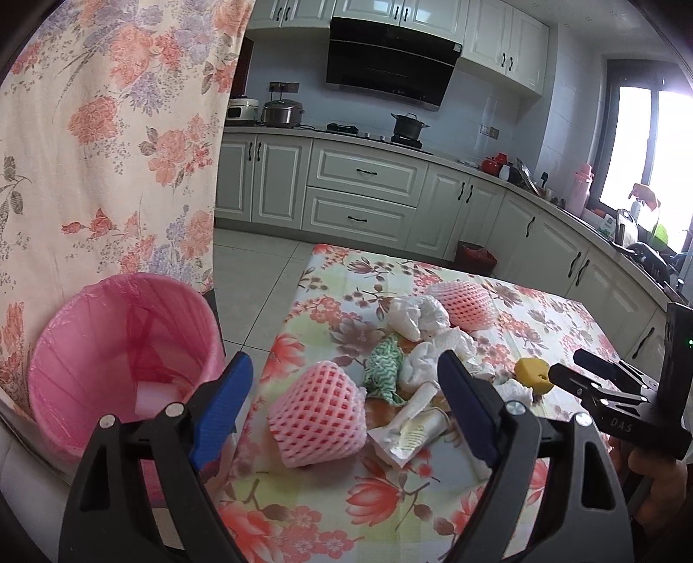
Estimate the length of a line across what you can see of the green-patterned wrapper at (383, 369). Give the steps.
Real span ≈ 3.9 cm
Opposite edges: (365, 370), (400, 369)
Apparent span = √((400 − 365)² + (370 − 369)²) = 35 px
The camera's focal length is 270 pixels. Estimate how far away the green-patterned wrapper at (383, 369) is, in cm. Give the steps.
Distance from the camera = focal length × real span / apparent span = 270 × 3.9 / 35 = 30.1 cm
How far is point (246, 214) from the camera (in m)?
1.814
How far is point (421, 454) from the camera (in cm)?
22.7
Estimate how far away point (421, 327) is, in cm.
34.9
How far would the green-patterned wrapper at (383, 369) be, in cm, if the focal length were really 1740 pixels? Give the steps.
Distance from the camera = focal length × real span / apparent span = 1740 × 3.9 / 35 = 193.9 cm
